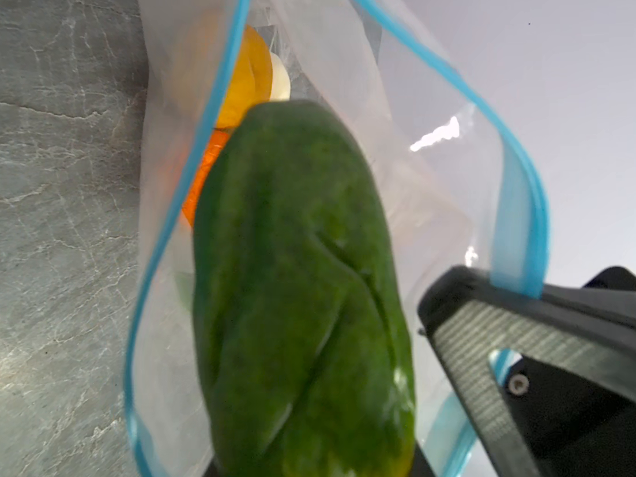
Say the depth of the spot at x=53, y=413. About 23.6 centimeters.
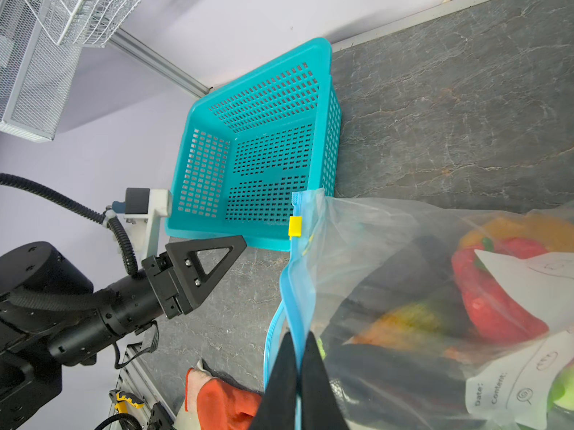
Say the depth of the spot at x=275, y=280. About 41.6 centimeters.
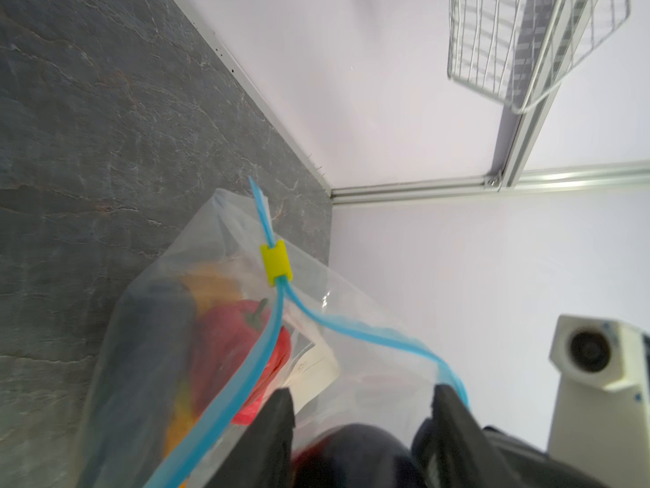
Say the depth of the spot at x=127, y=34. About 25.9 centimeters.
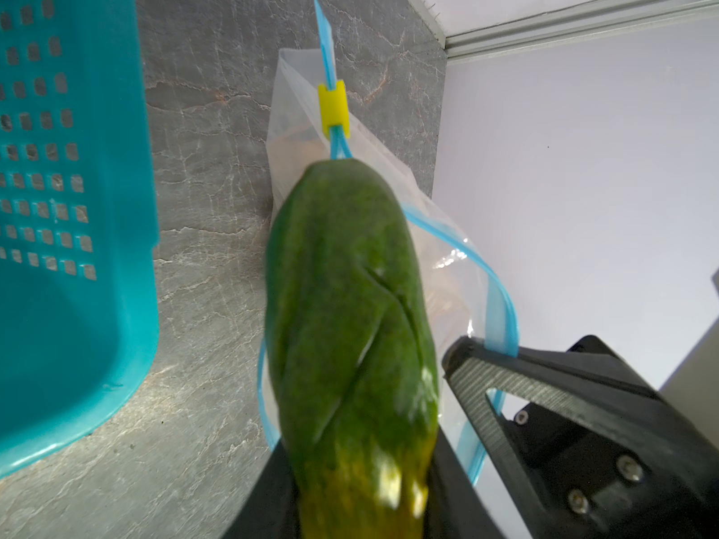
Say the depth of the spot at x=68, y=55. About 9.6 centimeters.
